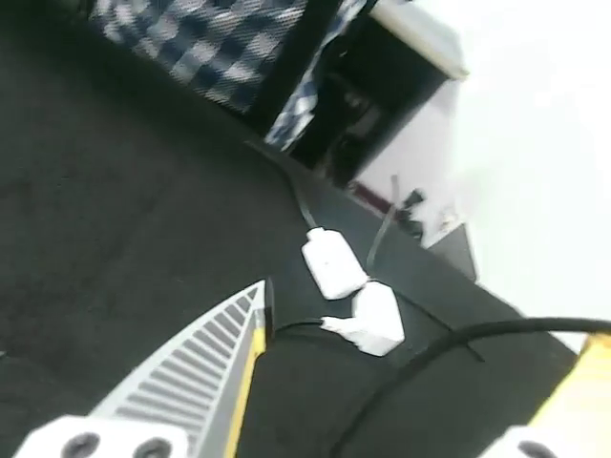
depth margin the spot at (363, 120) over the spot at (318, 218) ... 110.3 centimeters
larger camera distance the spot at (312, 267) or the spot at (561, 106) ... the spot at (561, 106)
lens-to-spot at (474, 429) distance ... 33.1 centimeters
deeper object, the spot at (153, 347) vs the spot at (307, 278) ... the spot at (307, 278)
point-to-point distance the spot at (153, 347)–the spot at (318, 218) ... 19.3 centimeters
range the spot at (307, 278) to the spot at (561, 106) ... 110.0 centimeters
